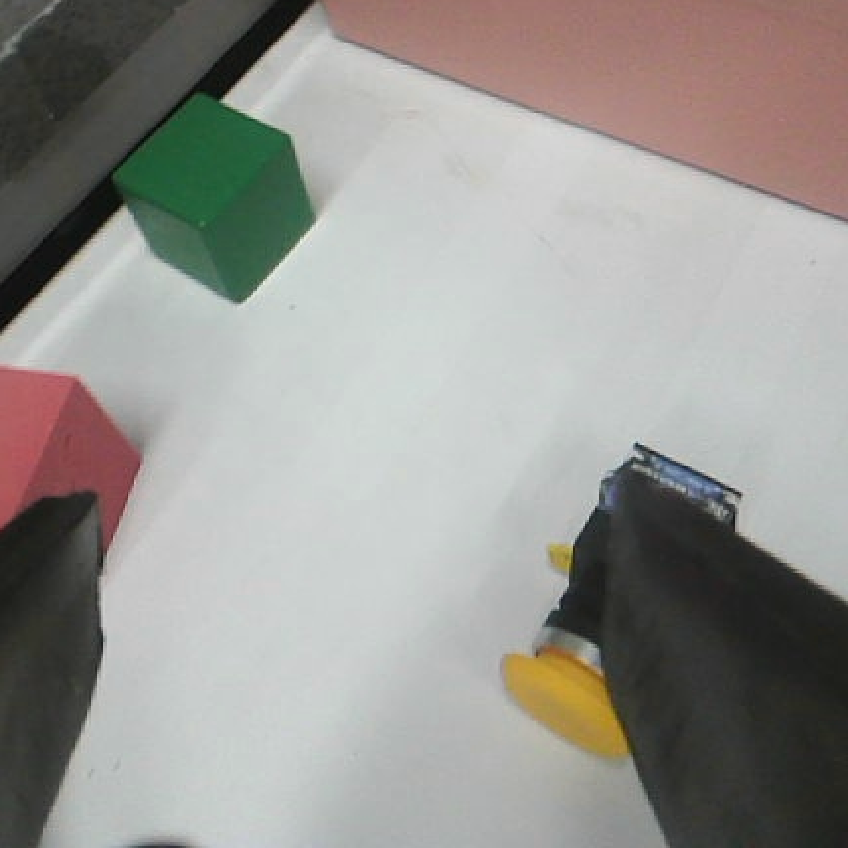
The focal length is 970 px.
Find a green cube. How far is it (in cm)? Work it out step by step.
Pixel: (214, 194)
Endpoints: (158, 131), (282, 255)
Size in the image = √((282 - 158)² + (255 - 131)²) = 175 px
Real size ≈ 6.2 cm
Distance = focal length · real size / size in the image = 970 · 6.2 / 175 = 34.4 cm
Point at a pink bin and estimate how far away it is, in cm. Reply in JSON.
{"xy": [781, 46], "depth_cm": 28.6}
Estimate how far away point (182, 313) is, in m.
0.36
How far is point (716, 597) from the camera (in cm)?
8.6
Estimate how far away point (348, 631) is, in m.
0.29
